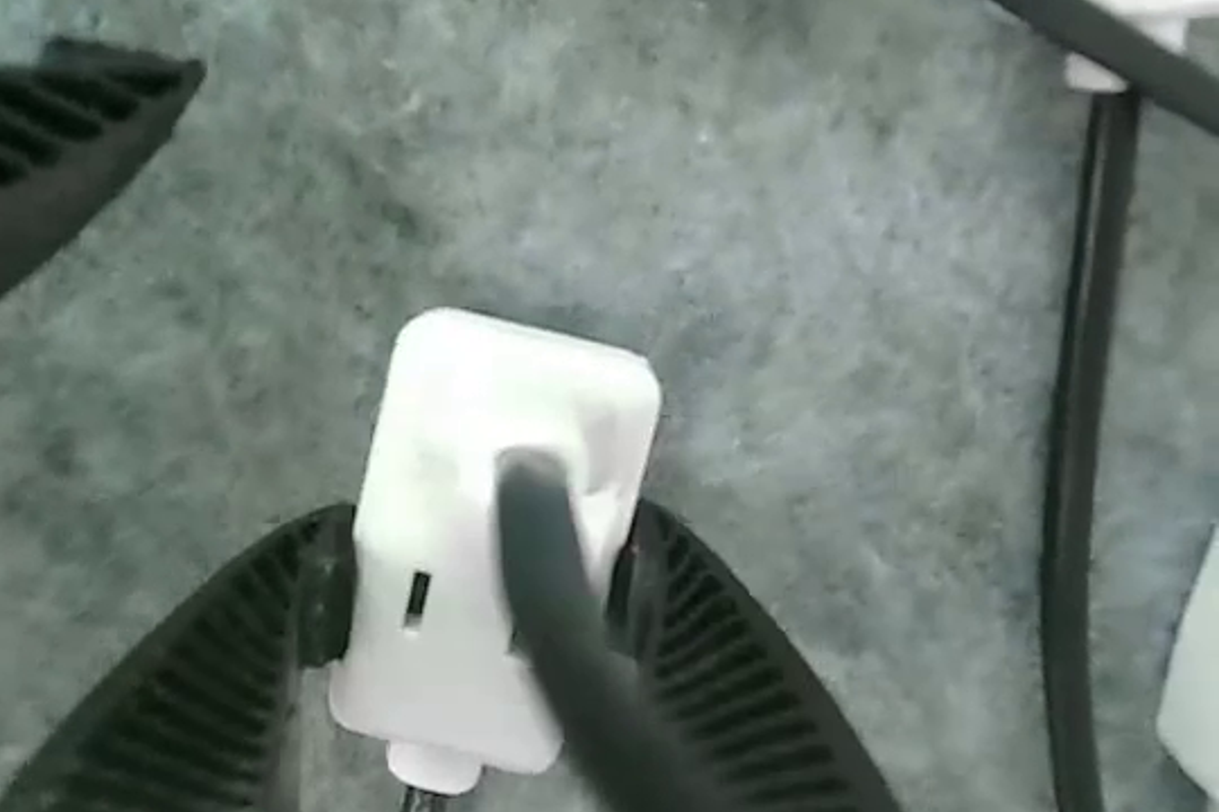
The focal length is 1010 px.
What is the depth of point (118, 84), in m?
0.08
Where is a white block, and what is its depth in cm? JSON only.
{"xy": [497, 425], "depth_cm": 11.0}
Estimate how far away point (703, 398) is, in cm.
12.9
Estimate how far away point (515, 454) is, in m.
0.11
